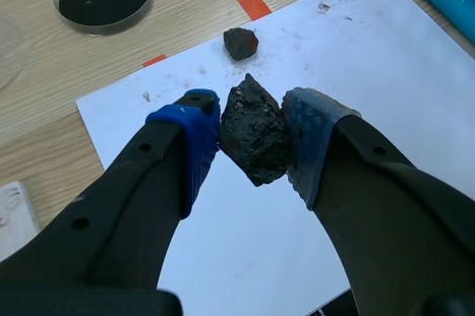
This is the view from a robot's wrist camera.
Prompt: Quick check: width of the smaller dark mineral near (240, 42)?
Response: around 2.6cm

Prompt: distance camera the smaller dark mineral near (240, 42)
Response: around 31.6cm

